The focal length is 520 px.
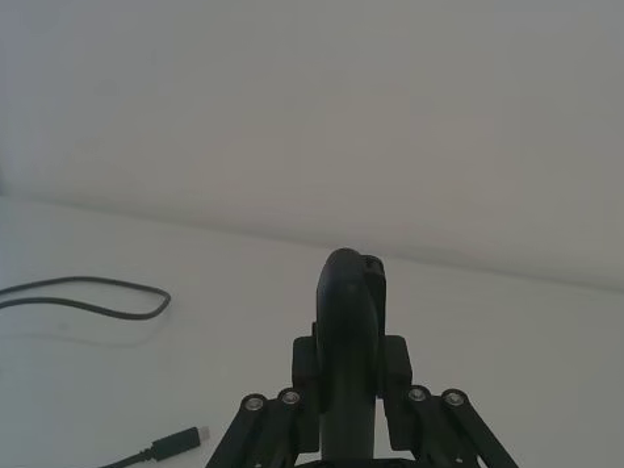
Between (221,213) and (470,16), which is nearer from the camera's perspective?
(470,16)

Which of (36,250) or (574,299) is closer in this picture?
(574,299)

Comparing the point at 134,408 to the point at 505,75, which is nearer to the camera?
the point at 134,408

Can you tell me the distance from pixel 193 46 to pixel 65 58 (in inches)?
8.19

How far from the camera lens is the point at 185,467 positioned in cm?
32.9

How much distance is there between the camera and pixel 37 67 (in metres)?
0.739

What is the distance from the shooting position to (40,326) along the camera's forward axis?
476mm

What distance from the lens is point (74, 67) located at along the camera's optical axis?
0.717 metres

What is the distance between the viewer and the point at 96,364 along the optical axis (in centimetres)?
42.6

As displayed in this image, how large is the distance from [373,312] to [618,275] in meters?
0.513

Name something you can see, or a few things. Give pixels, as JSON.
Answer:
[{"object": "cable", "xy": [51, 284]}]

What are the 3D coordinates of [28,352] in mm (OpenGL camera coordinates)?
(-241, -101, -441)

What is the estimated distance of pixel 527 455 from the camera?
1.099 ft

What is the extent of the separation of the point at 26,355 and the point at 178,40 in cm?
40.6

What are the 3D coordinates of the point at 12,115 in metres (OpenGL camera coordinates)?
(-0.454, 0.180, -0.794)

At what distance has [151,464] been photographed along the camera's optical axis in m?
0.331

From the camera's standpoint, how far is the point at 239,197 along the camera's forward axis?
703 mm

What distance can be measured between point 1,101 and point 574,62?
782mm
